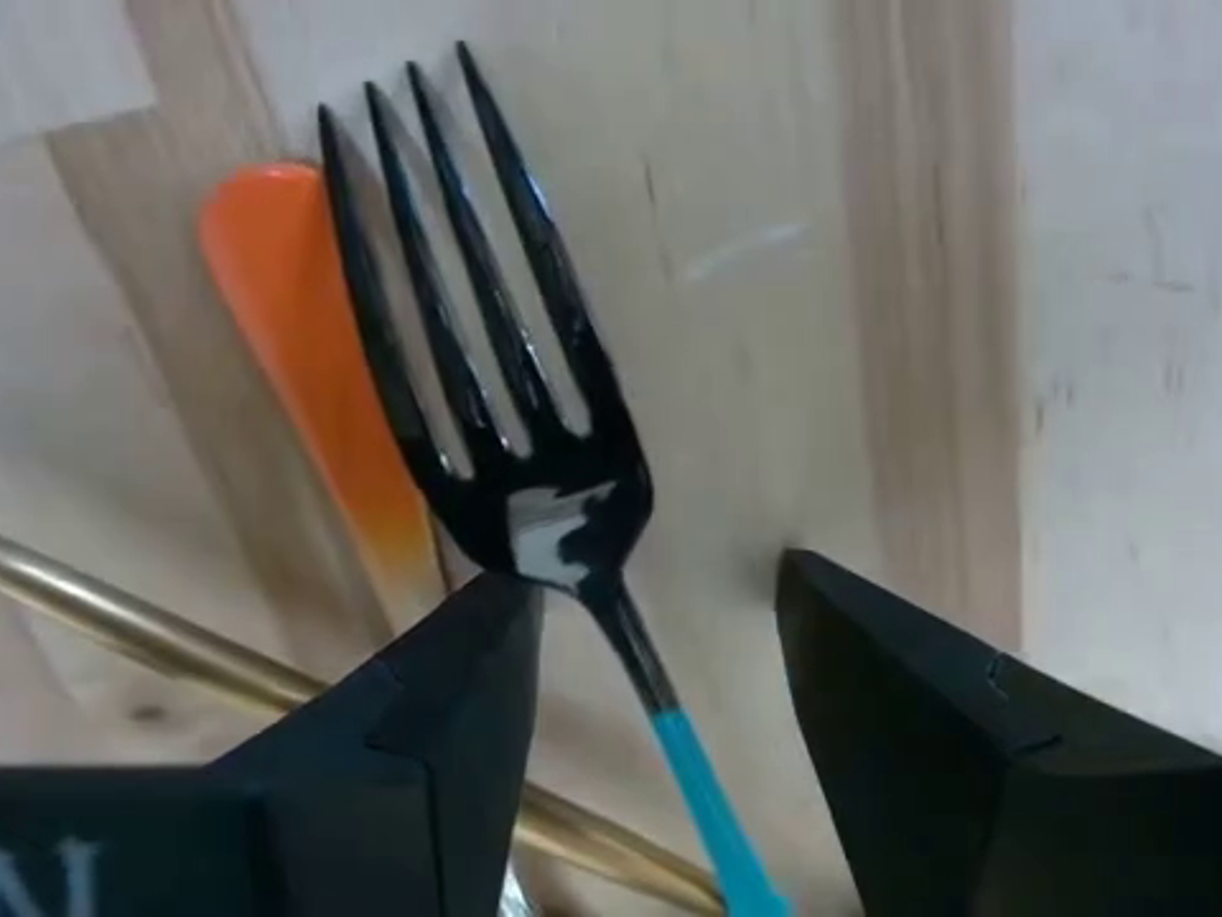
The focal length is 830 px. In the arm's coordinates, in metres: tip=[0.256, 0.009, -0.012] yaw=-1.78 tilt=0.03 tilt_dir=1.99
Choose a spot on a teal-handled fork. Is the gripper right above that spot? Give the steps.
Teal-handled fork: pixel (604, 490)
Going straight down, the gripper lands at: (679, 591)
Gap right in the image ≈ -0.010 m
Gap up in the image ≈ 0.018 m
Image right, in the arm's axes = (cos(yaw), sin(yaw)) = (cos(-1.78), sin(-1.78)) = (-0.208, -0.978)
Image up, in the arm's axes = (-sin(yaw), cos(yaw)) = (0.978, -0.208)
Move = gap right × image right + gap up × image up = -0.010 × (-0.208, -0.978) + 0.018 × (0.978, -0.208) = (0.020, 0.006) m
New position = tip + move = (0.256, 0.009) + (0.020, 0.006) = (0.276, 0.015) m
Length of the move = √(0.020² + 0.006²) = 0.021 m
Lined up (within 0.02 m)? 0.021 ≥ 0.02, so no
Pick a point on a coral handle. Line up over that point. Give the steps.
Coral handle: pixel (322, 357)
Going straight down, the gripper lands at: (679, 591)
Gap right in the image ≈ -0.042 m
Gap up in the image ≈ 0.032 m
Image right, in the arm's axes = (cos(yaw), sin(yaw)) = (cos(-1.78), sin(-1.78)) = (-0.208, -0.978)
Image up, in the arm's axes = (-sin(yaw), cos(yaw)) = (0.978, -0.208)
Move = gap right × image right + gap up × image up = -0.042 × (-0.208, -0.978) + 0.032 × (0.978, -0.208) = (0.040, 0.034) m
New position = tip + move = (0.256, 0.009) + (0.040, 0.034) = (0.296, 0.043) m
Length of the move = √(0.040² + 0.034²) = 0.052 m
Lined up to begin with (within 0.02 m)? 0.052 ≥ 0.02, so no
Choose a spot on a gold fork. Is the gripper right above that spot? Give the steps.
Gold fork: pixel (70, 599)
Going straight down, the gripper lands at: (679, 591)
Gap right in the image ≈ -0.079 m
Gap up in the image ≈ 0.001 m
Image right, in the arm's axes = (cos(yaw), sin(yaw)) = (cos(-1.78), sin(-1.78)) = (-0.208, -0.978)
Image up, in the arm's axes = (-sin(yaw), cos(yaw)) = (0.978, -0.208)
Move = gap right × image right + gap up × image up = -0.079 × (-0.208, -0.978) + 0.001 × (0.978, -0.208) = (0.017, 0.077) m
New position = tip + move = (0.256, 0.009) + (0.017, 0.077) = (0.273, 0.086) m
Length of the move = √(0.017² + 0.077²) = 0.079 m
Lined up (within 0.02 m)? 0.079 ≥ 0.02, so no
